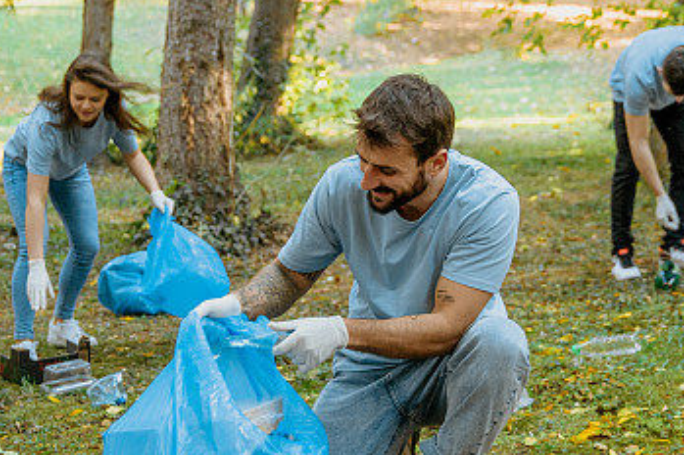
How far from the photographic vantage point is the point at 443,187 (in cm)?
292

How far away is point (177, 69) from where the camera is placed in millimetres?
7263

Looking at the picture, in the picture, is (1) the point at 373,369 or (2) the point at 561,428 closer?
(1) the point at 373,369

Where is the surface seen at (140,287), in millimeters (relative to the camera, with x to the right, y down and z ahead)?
(-826, 243, 4874)

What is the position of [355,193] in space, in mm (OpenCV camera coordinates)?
(35, -87, 2970)

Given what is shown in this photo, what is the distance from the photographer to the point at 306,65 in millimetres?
12767

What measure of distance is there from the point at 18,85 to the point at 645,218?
1538cm

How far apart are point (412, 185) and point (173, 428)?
2.56 feet

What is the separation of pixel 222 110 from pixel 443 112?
478 centimetres

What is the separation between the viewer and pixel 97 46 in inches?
451

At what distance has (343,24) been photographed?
2672 centimetres

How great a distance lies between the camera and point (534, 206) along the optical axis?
9151 mm

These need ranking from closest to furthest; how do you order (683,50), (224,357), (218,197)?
(224,357), (683,50), (218,197)

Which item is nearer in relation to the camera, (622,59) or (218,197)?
(622,59)

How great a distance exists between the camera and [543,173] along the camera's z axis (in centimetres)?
1088

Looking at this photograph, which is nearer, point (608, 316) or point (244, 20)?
point (608, 316)

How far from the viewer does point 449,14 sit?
2732 cm

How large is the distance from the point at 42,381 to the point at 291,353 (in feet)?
7.85

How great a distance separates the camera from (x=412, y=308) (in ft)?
9.86

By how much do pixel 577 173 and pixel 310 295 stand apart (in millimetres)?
4635

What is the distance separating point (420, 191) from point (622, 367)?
2.23m

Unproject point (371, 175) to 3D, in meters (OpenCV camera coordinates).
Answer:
(0.07, -0.12, 2.80)

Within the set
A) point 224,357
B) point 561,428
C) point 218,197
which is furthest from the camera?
point 218,197
